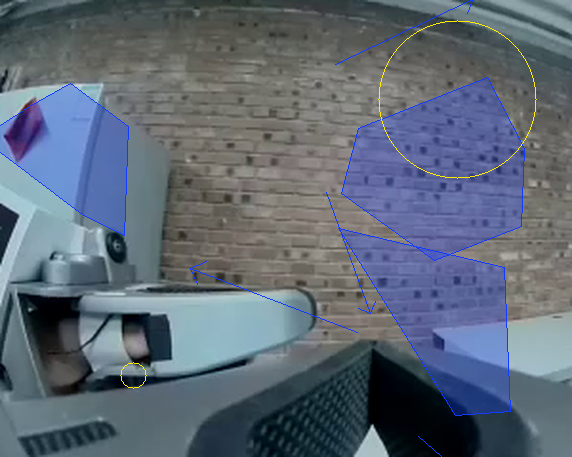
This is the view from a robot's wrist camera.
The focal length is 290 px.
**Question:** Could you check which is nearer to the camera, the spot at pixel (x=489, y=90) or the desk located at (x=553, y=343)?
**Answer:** desk located at (x=553, y=343)

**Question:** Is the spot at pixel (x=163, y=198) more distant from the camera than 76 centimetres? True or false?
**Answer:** true

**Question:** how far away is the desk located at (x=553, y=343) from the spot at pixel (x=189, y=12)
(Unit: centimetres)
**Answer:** 248

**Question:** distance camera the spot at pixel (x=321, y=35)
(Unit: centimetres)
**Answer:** 135

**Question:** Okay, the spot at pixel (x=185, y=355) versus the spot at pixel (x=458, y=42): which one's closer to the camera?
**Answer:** spot at pixel (x=185, y=355)

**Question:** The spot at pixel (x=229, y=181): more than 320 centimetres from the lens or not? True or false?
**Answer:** false

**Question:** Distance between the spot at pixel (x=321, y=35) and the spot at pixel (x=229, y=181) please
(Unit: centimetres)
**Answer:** 92

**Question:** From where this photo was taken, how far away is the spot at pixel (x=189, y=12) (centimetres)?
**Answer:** 144

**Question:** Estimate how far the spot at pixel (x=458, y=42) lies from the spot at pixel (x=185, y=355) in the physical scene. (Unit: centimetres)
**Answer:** 192

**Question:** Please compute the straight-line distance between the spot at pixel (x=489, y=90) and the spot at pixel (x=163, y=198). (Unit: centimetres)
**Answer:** 179

